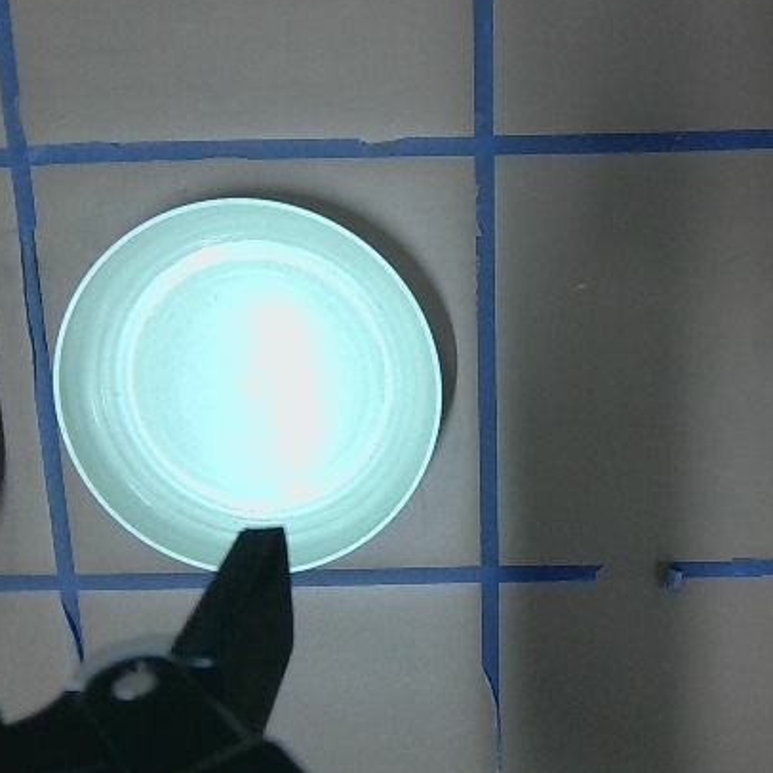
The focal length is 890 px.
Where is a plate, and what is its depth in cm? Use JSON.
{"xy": [250, 376], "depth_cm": 47.0}
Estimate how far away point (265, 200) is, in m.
0.457
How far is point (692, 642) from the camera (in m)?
0.512
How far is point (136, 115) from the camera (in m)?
0.449
